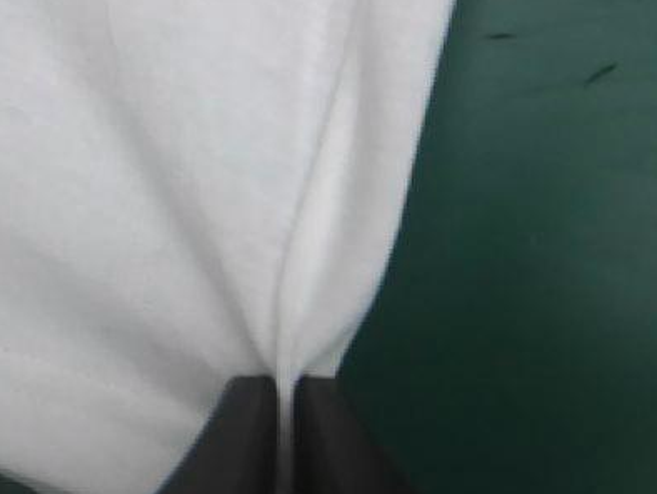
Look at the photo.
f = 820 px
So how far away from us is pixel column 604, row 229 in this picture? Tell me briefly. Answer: Looks like 14.9 cm.
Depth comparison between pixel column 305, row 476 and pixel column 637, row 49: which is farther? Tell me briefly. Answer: Pixel column 637, row 49, by depth.
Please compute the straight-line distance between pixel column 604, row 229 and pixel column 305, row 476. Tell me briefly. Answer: I'd say 7.8 cm.
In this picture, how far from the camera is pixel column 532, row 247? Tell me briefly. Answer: It's about 15.2 cm away.
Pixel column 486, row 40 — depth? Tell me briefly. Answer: The depth is 15.1 cm.
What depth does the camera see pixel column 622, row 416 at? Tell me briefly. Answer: Close to 15.1 cm.
